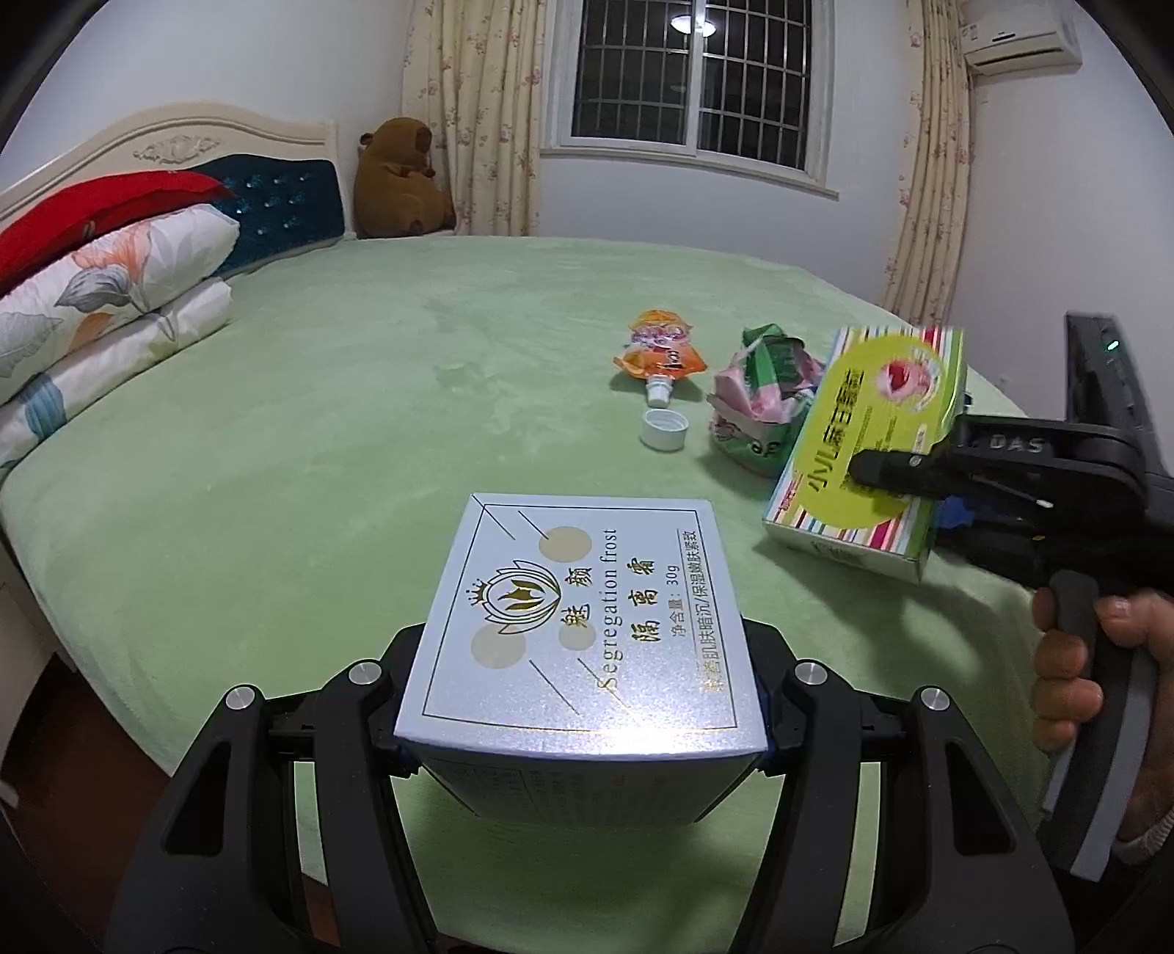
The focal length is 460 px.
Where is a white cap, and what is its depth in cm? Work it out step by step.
Position in the image: (662, 432)
Opposite edges: (642, 427), (686, 433)
Size in pixels = sqrt((686 - 642)^2 + (433 - 427)^2) = 44 px
True size: about 3.0 cm
Distance = focal length * true size / size in pixels = 460 * 3.0 / 44 = 31.4 cm
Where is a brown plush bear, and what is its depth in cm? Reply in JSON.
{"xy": [397, 197], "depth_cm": 167.6}
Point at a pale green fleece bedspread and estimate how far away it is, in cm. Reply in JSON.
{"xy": [250, 514], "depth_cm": 22.7}
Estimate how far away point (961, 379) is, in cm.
16.8
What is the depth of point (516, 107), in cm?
162.6
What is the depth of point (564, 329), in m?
0.537
